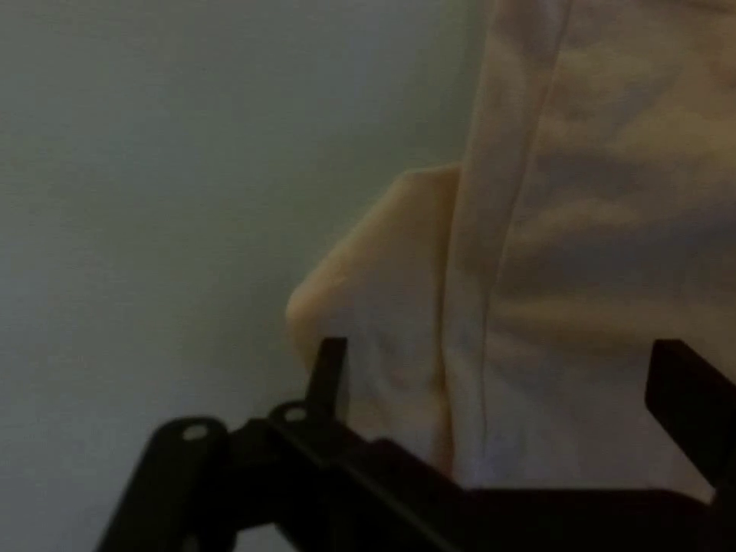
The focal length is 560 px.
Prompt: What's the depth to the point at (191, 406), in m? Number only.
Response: 0.204

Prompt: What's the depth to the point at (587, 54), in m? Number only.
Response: 0.151

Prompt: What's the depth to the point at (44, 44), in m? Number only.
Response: 0.163

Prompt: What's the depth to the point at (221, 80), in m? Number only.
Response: 0.162

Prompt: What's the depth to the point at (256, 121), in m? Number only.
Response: 0.165

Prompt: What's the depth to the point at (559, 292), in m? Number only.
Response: 0.167

